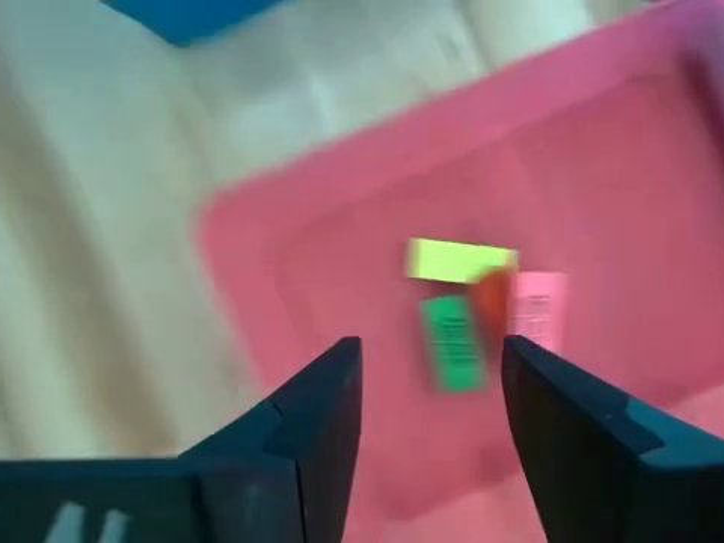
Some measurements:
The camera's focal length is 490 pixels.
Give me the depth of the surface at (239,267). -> Roughly 10.1 inches from the viewpoint.
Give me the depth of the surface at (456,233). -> Roughly 9.9 inches from the viewpoint.
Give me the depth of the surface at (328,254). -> Roughly 10.0 inches from the viewpoint.
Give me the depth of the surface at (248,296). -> Roughly 10.1 inches from the viewpoint.
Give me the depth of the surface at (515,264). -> Roughly 9.6 inches from the viewpoint.
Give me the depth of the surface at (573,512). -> Roughly 2.8 inches from the viewpoint.
